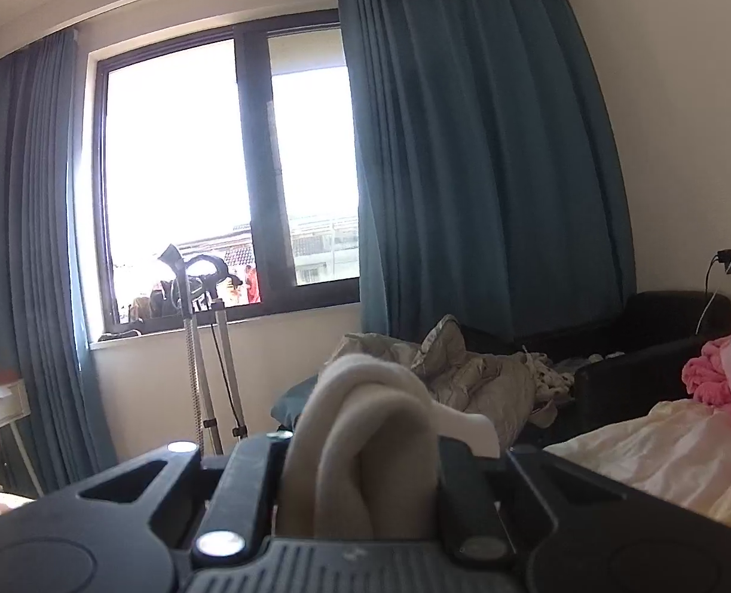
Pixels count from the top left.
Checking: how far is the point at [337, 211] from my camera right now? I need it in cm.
188.0 cm
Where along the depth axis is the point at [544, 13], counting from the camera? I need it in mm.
1691 mm
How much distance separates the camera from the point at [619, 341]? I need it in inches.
67.3 in
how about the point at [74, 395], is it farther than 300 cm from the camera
nope
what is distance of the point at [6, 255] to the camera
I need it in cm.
153.9 cm
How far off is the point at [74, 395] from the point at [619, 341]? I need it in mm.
2326 mm
